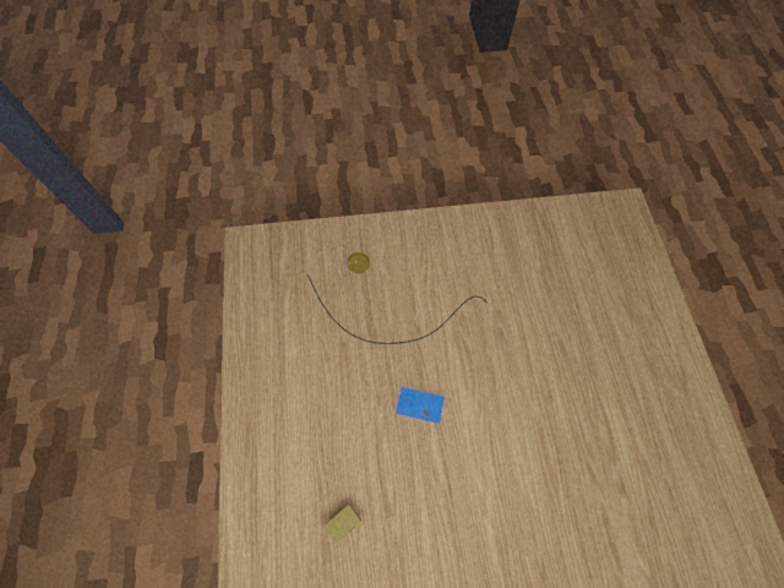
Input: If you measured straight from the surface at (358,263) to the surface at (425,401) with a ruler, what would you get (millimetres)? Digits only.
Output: 336
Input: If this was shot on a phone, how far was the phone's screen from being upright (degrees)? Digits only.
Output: 65
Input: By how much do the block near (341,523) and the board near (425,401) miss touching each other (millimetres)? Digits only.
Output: 182
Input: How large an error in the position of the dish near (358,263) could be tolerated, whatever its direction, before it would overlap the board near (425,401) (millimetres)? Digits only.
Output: 265
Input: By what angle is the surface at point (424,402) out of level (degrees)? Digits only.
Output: 0
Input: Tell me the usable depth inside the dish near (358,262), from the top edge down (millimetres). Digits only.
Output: 8
